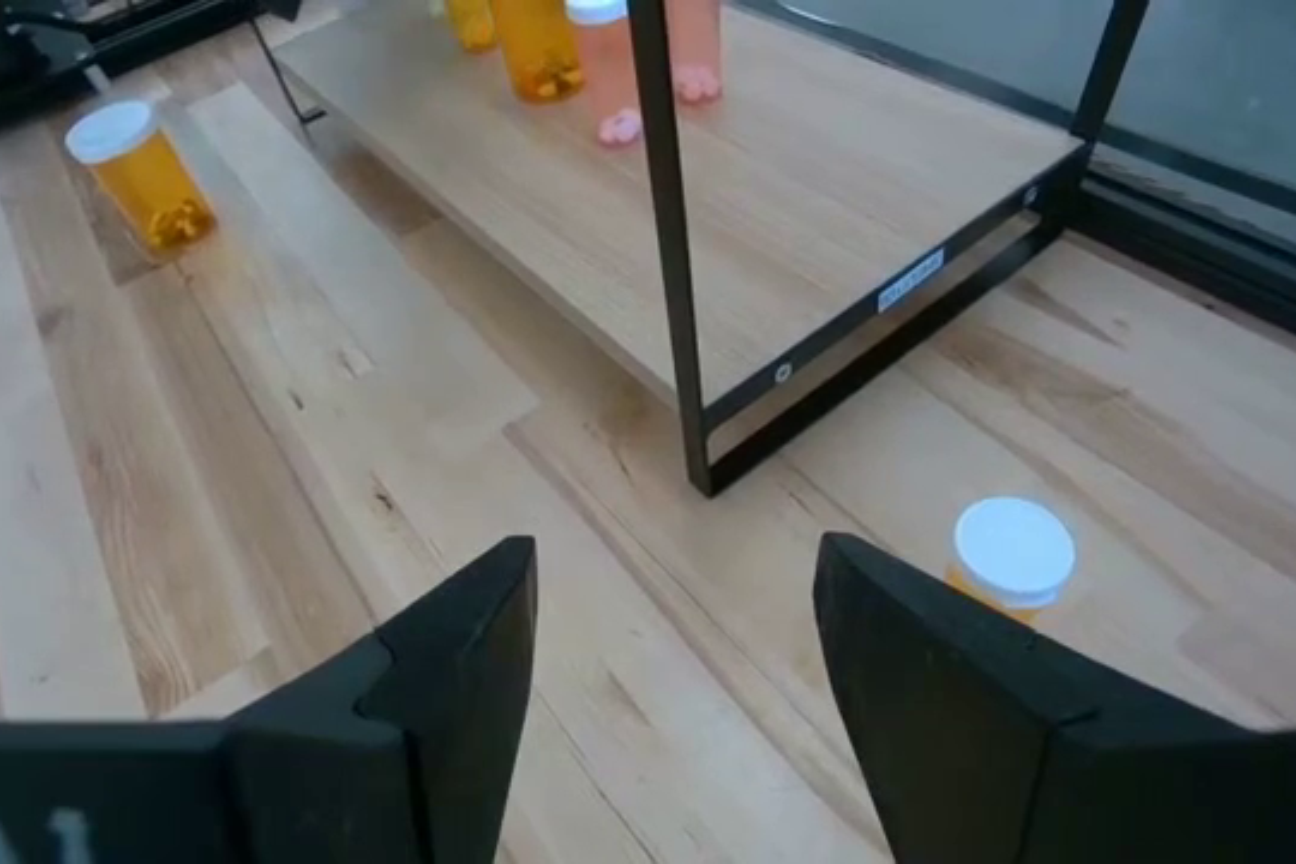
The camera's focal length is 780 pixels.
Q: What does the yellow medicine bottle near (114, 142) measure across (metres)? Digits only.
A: 0.039
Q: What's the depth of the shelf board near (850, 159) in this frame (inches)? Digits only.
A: 12.4
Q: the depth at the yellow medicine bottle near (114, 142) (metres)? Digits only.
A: 0.390
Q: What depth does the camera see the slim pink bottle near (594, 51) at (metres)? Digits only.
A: 0.320
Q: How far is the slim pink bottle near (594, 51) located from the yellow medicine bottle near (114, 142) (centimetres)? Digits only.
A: 25.4
